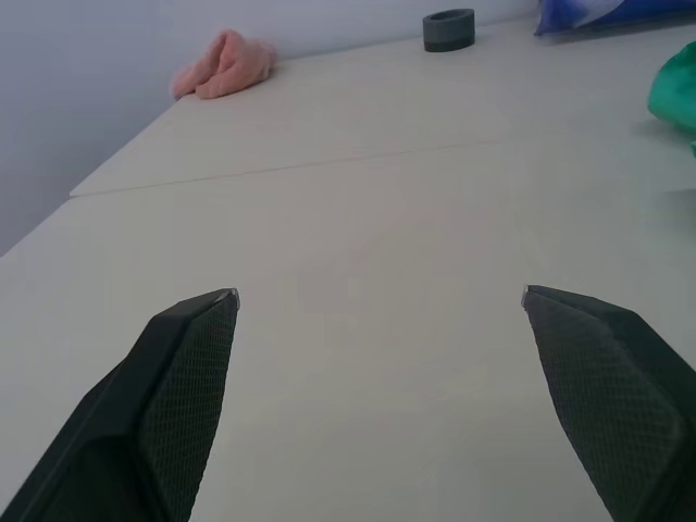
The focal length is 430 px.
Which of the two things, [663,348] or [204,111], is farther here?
[204,111]

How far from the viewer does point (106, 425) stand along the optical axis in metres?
0.06

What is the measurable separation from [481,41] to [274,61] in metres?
0.28

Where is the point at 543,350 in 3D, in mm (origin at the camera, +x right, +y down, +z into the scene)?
(43, 19, 94)

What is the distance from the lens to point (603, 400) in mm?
71

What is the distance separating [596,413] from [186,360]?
7.0 cm

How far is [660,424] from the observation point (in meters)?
0.06

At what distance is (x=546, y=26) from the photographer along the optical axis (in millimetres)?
461

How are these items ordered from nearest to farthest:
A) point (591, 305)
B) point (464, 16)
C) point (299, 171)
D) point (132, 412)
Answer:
point (132, 412) < point (591, 305) < point (299, 171) < point (464, 16)

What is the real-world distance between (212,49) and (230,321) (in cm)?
56.7

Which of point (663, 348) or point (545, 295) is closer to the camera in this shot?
point (663, 348)

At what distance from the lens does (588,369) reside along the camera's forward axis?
75mm

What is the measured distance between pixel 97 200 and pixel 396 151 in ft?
0.87

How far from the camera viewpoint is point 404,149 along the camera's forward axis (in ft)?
1.05

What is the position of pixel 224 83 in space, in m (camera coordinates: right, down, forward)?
(-0.159, -0.234, 0.551)

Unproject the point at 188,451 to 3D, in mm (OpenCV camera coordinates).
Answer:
(-26, 31, 71)

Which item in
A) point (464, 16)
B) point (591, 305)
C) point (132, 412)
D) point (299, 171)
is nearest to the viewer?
point (132, 412)

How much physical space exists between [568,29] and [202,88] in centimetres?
44.6

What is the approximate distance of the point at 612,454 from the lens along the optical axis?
0.07 m

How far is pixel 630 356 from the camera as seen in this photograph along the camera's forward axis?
65 millimetres

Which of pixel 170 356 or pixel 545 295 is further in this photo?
pixel 545 295

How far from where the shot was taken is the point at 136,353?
0.07 meters
